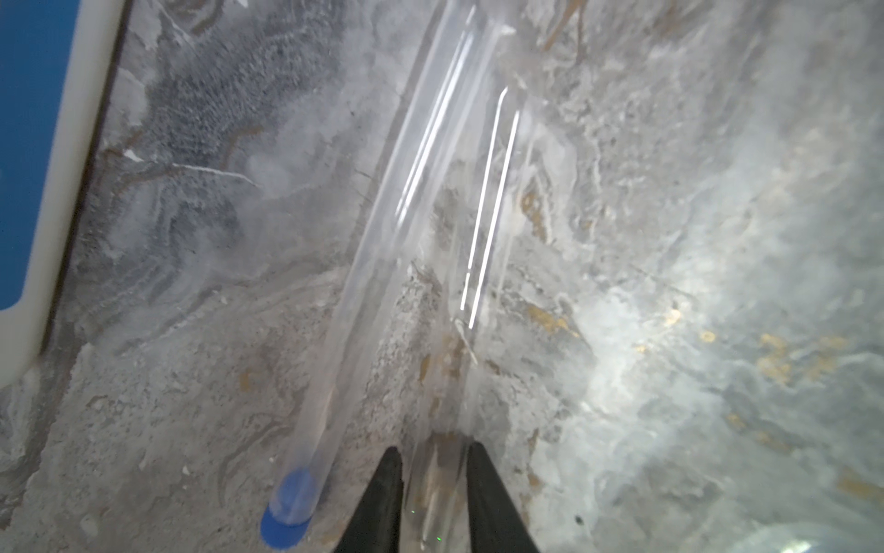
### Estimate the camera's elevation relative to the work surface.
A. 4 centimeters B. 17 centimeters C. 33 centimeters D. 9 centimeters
D.

